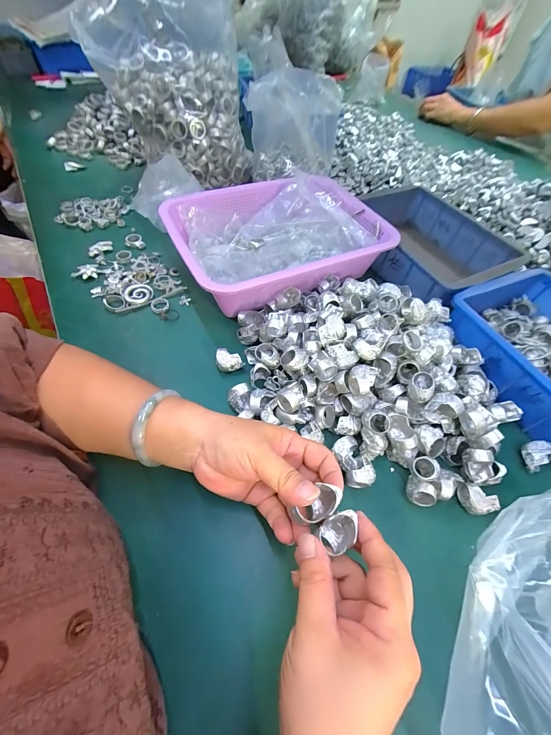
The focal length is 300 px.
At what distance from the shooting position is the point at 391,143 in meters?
0.766

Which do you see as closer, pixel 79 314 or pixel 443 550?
pixel 443 550

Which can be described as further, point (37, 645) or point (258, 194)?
point (258, 194)

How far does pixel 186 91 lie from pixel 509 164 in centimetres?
80.3

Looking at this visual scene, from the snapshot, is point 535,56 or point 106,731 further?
point 535,56

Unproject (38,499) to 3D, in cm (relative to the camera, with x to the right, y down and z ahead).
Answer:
(-14.1, 7.8, 17.6)

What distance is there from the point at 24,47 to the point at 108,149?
0.600m

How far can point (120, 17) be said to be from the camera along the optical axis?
45.2cm

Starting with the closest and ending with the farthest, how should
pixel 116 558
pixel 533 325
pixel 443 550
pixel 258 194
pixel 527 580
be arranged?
1. pixel 116 558
2. pixel 527 580
3. pixel 443 550
4. pixel 533 325
5. pixel 258 194

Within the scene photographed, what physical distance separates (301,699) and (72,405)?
25.1 cm

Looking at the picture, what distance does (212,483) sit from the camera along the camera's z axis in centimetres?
24.1

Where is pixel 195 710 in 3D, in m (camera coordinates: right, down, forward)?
(-0.055, 0.237, 0.205)

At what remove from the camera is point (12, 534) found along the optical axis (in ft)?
0.501

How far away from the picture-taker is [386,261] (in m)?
0.470

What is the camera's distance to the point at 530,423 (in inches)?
13.23

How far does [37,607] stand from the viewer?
146mm

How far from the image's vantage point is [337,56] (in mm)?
1133

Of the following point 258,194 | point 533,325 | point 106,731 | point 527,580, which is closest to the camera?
point 106,731

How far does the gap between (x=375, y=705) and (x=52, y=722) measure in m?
0.150

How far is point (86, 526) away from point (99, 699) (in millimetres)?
85

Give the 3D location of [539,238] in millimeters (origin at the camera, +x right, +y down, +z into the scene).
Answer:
(449, -219, 504)

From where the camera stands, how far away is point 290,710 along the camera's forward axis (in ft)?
0.475

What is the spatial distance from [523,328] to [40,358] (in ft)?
1.750
